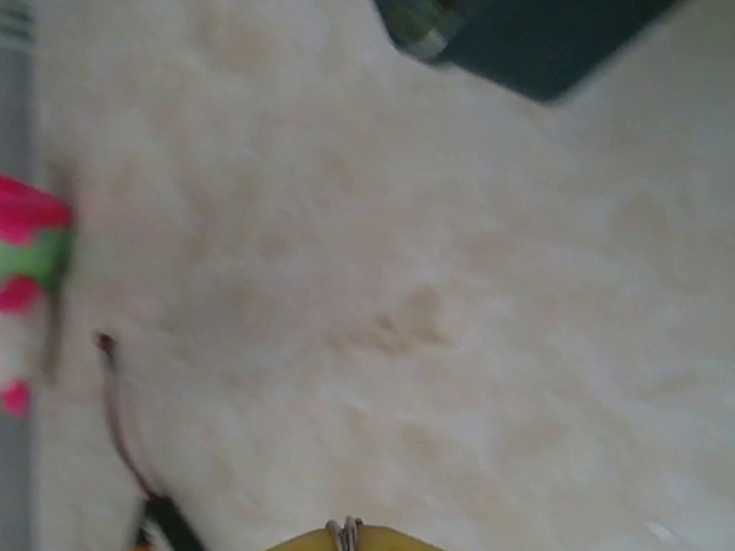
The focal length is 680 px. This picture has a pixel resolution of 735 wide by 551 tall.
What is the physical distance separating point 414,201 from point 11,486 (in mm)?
607

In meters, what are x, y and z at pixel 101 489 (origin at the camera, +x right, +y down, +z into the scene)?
(-0.215, 0.173, 0.530)

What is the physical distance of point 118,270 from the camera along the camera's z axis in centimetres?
53.3

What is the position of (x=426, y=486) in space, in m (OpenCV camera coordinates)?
(0.025, 0.090, 0.289)

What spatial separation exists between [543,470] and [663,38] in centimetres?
15.5

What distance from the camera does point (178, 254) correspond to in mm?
463

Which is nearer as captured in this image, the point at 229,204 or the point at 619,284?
the point at 619,284

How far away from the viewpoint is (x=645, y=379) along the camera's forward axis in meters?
0.225

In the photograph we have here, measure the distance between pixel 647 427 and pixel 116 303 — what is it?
425mm

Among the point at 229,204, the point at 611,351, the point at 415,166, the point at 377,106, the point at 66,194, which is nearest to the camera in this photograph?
the point at 611,351

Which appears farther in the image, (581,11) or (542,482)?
(542,482)

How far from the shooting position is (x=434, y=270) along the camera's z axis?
29.5cm

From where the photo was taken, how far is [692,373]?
21.5 cm

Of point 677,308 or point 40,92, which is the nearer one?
point 677,308

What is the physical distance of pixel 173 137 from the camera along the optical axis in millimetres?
480

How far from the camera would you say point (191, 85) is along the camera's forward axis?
0.466m

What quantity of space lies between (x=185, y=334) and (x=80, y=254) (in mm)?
207

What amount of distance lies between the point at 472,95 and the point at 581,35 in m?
0.069

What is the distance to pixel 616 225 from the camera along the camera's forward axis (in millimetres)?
237

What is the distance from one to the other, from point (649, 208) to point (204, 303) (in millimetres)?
286

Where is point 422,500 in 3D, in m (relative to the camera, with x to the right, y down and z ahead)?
(0.024, 0.097, 0.290)

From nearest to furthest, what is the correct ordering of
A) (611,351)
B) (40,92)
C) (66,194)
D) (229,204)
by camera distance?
(611,351) < (229,204) < (66,194) < (40,92)

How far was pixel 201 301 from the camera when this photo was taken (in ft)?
1.427
